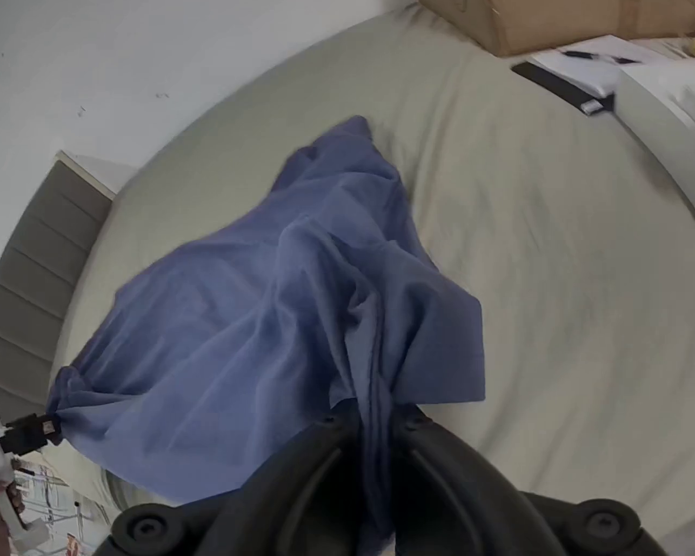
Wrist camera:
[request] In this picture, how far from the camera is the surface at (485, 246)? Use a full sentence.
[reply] Seen from the camera, the surface at (485, 246) lies at a depth of 24.0 cm.
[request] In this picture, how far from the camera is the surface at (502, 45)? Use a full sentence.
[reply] Seen from the camera, the surface at (502, 45) lies at a depth of 34.9 cm.
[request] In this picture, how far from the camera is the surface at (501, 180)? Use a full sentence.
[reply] Seen from the camera, the surface at (501, 180) lies at a depth of 26.1 cm.
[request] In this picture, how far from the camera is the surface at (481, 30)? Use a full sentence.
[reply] Seen from the camera, the surface at (481, 30) lies at a depth of 37.5 cm.
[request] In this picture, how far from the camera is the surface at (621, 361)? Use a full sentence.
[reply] Seen from the camera, the surface at (621, 361) lies at a depth of 15.1 cm.
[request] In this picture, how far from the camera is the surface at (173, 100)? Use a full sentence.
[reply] Seen from the camera, the surface at (173, 100) lies at a depth of 90.4 cm.
